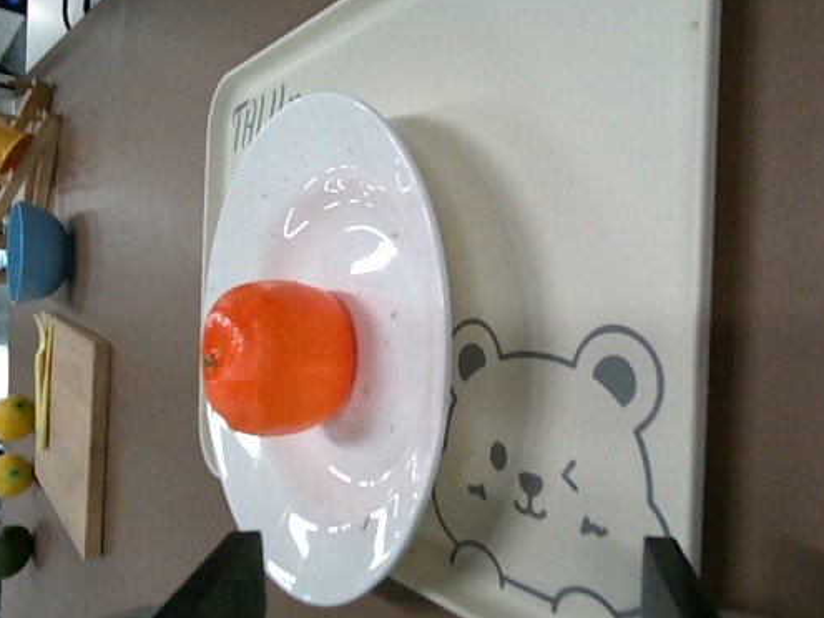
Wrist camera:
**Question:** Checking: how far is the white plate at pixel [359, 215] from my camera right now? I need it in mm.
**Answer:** roughly 307 mm

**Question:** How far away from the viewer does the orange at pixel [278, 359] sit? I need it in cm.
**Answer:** roughly 27.6 cm

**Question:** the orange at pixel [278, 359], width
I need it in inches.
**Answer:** roughly 2.6 in

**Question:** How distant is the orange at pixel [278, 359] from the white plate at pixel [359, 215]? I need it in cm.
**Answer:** roughly 7.9 cm

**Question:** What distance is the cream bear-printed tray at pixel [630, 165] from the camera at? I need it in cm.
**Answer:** roughly 20.4 cm

